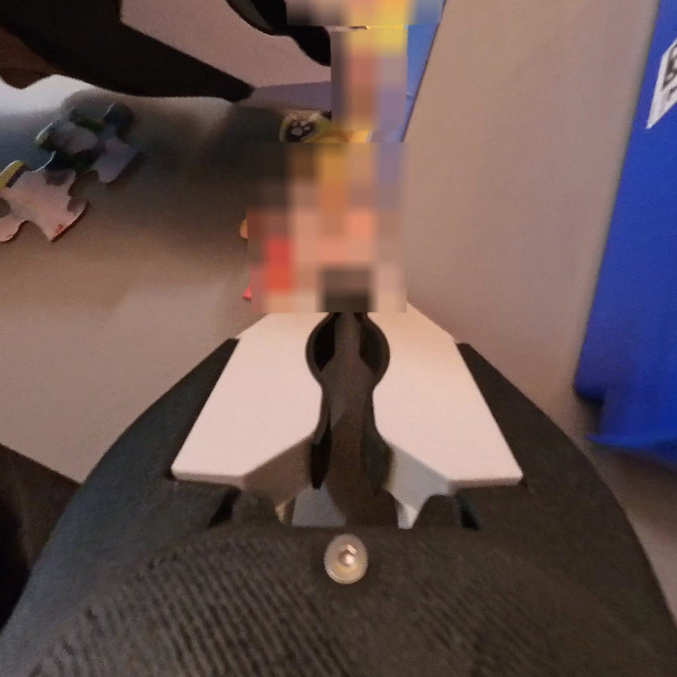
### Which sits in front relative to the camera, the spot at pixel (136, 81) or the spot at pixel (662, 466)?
The spot at pixel (136, 81) is in front.

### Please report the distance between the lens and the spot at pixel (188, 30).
102mm or so.

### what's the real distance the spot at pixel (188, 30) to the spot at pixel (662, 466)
Looks like 217mm.

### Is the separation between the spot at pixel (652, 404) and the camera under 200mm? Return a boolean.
true

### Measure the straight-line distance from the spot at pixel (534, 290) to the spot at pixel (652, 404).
Approximately 67mm.

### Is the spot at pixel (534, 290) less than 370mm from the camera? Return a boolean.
true

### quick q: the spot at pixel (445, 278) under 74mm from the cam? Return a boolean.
false

